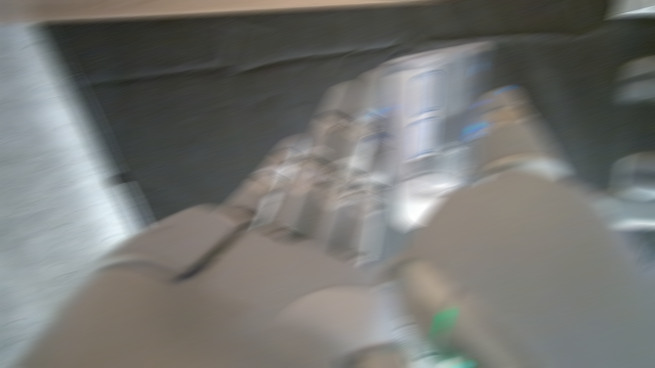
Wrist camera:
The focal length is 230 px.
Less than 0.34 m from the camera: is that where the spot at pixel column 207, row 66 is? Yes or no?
no
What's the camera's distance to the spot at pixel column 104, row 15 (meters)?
approx. 0.439 m
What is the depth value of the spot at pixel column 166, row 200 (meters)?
approx. 0.645 m
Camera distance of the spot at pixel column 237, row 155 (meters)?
approx. 0.597 m
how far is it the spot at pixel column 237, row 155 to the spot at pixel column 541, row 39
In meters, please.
approx. 0.774 m
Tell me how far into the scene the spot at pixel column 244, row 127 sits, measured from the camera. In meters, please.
approx. 0.571 m
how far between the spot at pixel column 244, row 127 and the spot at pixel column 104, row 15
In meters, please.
approx. 0.303 m
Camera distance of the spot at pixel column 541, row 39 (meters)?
approx. 0.527 m
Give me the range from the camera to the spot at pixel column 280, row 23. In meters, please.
approx. 0.494 m
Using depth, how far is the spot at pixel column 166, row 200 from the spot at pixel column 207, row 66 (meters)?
approx. 0.363 m
